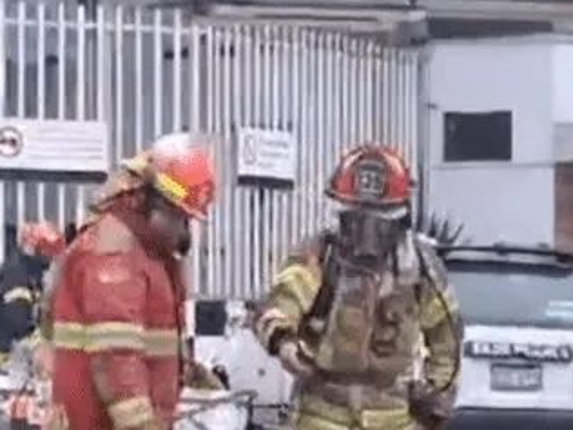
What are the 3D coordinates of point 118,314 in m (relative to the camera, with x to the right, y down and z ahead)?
(-0.52, 0.31, 8.54)

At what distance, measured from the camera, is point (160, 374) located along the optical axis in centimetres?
875

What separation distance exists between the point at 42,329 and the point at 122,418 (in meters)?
1.05

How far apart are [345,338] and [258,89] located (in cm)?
1275

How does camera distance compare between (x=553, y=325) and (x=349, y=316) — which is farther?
(x=553, y=325)

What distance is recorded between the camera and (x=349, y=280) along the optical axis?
9.95 m

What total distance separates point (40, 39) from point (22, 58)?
0.38 m

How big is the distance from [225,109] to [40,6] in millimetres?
1722

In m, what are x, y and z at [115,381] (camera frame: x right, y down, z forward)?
(-0.53, 0.51, 8.49)

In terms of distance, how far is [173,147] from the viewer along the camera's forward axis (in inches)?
341

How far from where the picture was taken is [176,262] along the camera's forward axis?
8830 mm

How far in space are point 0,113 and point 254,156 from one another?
2.07 metres

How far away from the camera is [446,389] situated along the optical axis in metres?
10.2

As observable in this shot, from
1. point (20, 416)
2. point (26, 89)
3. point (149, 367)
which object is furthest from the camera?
point (26, 89)

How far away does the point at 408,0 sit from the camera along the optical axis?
16.3 m

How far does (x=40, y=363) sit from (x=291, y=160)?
1291 cm

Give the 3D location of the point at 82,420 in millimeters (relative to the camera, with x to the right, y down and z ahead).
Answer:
(-644, 647, 8710)

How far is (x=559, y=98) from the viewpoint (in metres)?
29.5

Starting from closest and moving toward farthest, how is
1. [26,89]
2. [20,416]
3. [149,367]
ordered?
[149,367] → [20,416] → [26,89]

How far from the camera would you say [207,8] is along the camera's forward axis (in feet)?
53.1

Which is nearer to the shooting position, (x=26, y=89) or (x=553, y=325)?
(x=553, y=325)

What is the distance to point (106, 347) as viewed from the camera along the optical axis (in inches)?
336
